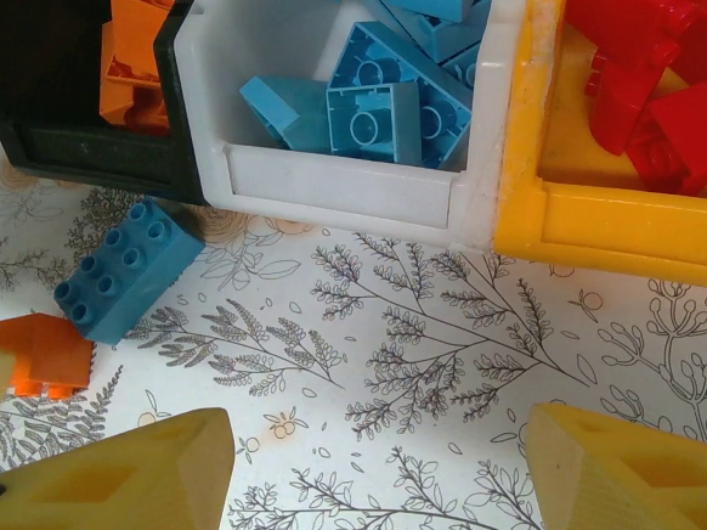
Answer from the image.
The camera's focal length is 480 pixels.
**Was the camera aimed too far left to have the yellow-orange bin near column 577, row 208 centred? Return JSON.**
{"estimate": "yes"}

**Would a small leftward shift of the gripper, as seen by the wrist camera, take it away from or toward the blue brick near column 147, row 251? Return JSON.**
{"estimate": "toward"}

